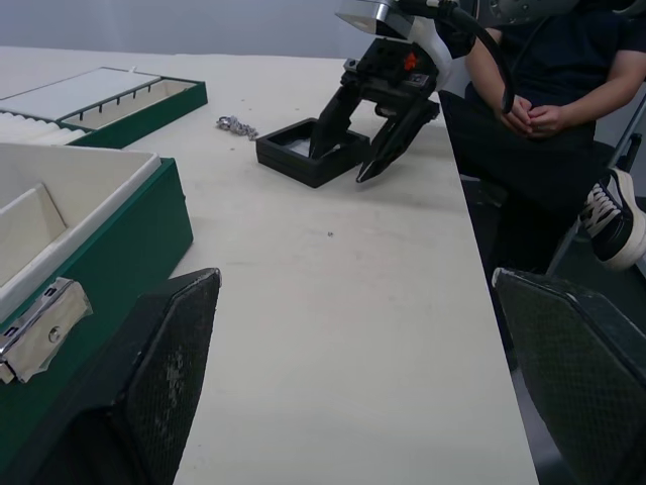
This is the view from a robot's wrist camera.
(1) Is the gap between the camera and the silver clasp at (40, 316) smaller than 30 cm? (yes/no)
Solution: yes
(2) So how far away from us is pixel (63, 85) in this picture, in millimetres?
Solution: Its depth is about 434 mm.
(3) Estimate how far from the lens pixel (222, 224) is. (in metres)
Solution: Looks like 0.270 m.
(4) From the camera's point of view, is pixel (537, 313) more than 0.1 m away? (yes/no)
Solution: no
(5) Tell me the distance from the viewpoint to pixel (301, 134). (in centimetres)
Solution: 36.1 cm.
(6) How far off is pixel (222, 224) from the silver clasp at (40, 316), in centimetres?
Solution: Best guess: 14.5 cm.
